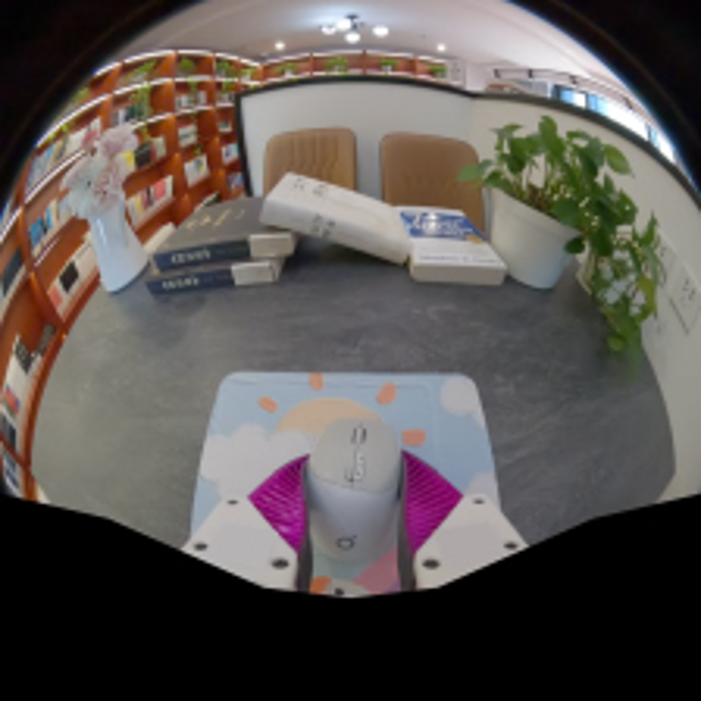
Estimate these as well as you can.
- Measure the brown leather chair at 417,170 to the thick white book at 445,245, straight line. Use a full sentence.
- A straight line from the brown leather chair at 417,170 to the thick white book at 445,245 would be 64.9 centimeters long.
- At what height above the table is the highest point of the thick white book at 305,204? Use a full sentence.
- The top of the thick white book at 305,204 is 10.7 centimeters above the table.
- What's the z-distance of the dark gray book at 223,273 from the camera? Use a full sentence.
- Measured from the camera, the dark gray book at 223,273 is 34.7 centimeters away.
